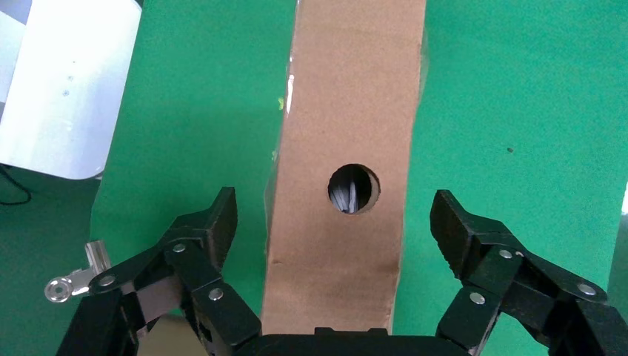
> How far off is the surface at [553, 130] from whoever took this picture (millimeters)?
It's 385 mm away.
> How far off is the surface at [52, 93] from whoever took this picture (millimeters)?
It's 413 mm away.
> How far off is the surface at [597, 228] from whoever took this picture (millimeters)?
It's 378 mm away.
